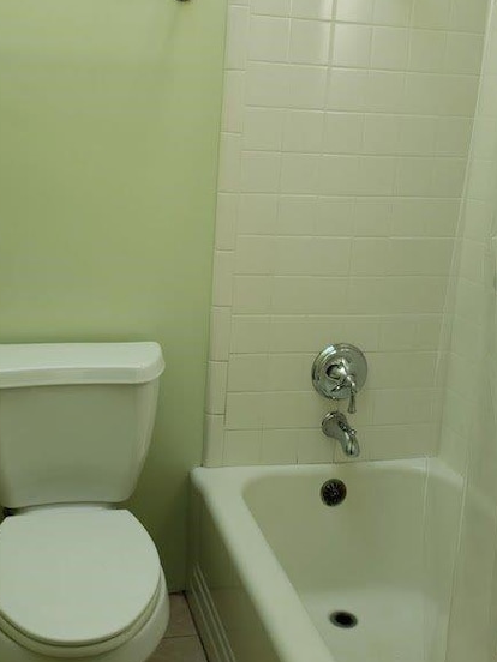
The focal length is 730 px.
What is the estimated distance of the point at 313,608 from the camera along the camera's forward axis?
209cm

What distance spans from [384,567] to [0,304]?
133 centimetres

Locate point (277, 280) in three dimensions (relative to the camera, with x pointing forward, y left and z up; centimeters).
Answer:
(200, -8, 14)

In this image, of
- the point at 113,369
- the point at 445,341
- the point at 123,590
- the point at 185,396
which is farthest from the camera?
the point at 185,396

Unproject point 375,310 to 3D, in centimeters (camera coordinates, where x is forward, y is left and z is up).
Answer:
(211, -36, 6)

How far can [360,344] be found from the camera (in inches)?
83.8

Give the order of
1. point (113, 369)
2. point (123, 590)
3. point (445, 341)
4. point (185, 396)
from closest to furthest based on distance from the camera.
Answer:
point (445, 341) < point (123, 590) < point (113, 369) < point (185, 396)

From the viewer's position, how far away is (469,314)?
99 cm

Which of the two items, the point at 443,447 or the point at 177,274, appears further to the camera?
the point at 177,274

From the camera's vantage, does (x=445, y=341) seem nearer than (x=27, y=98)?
Yes

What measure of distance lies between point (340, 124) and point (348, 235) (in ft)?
1.00

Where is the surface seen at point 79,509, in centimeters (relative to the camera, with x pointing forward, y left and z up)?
(178, 41, -43)

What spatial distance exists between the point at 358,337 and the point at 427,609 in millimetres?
1104

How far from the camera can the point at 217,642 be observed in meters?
1.90

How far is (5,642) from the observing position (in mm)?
1380

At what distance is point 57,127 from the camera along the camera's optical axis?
5.77 ft

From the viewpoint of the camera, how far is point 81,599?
1.43 metres

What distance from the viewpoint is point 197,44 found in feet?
5.89

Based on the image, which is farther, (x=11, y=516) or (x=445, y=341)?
(x=11, y=516)

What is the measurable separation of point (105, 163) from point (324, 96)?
608 mm

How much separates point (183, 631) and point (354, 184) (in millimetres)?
1330

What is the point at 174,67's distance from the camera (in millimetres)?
1797

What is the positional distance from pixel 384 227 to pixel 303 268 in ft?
0.85
